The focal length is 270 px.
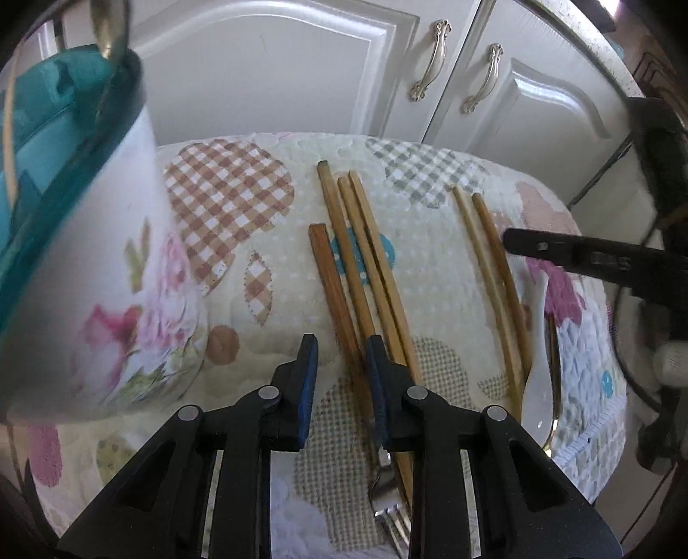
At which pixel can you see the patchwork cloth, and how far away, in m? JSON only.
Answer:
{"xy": [275, 267], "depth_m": 0.149}

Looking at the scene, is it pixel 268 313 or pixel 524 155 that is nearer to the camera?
pixel 268 313

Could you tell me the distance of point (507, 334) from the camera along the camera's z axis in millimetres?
150

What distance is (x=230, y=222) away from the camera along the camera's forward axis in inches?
6.22

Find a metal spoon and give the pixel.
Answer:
(109, 26)

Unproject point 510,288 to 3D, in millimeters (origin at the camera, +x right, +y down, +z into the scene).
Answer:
(125, 5, 166)

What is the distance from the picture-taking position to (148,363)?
0.062 m

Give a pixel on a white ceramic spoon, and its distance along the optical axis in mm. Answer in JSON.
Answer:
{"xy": [535, 374], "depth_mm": 142}

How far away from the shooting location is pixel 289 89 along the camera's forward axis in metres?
0.219

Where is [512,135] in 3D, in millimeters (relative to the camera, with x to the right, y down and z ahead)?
(250, -211, 280)

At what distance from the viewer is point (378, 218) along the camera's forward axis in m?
0.177

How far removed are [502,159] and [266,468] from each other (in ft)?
1.481

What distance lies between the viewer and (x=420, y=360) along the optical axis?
138mm

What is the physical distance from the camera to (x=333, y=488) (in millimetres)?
100

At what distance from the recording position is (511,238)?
15.2 centimetres

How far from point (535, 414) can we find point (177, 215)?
0.283 meters

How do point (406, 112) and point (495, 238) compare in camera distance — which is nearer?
point (495, 238)

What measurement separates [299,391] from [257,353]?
5.2 centimetres

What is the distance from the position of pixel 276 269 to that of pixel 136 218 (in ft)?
0.344

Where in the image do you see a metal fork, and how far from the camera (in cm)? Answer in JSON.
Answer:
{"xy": [387, 494], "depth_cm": 10.1}

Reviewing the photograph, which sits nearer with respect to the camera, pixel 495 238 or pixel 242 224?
pixel 242 224
